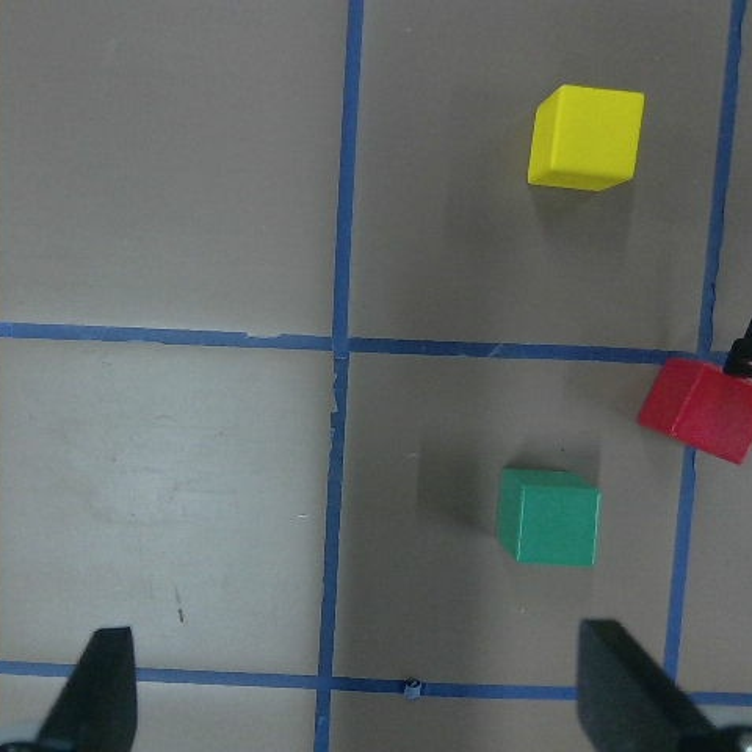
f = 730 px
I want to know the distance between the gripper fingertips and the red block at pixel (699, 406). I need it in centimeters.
about 36.6 centimeters
